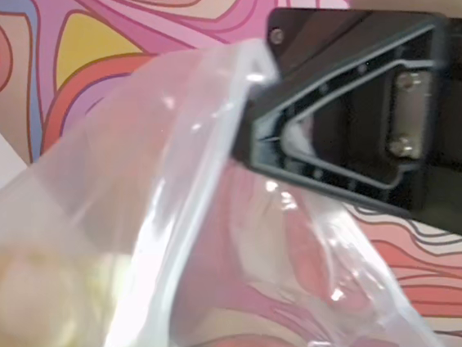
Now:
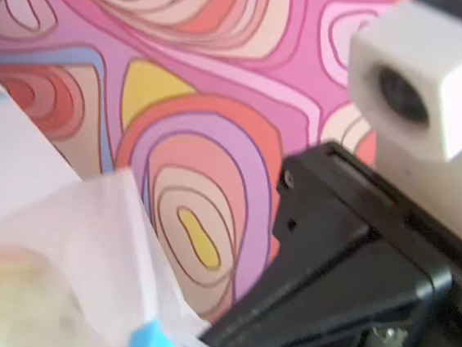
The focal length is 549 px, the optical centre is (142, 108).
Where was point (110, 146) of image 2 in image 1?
[41, 107]
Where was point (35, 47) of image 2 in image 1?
out of view
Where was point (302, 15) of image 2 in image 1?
out of view
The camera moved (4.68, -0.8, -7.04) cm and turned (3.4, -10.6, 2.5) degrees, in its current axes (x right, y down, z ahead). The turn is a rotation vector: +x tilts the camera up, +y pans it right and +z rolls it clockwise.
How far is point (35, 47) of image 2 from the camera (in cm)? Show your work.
In image 1: out of view, so can't triangulate
Depth: about 78.5 cm
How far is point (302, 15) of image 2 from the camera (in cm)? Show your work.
In image 1: out of view, so can't triangulate
Depth: about 66.6 cm
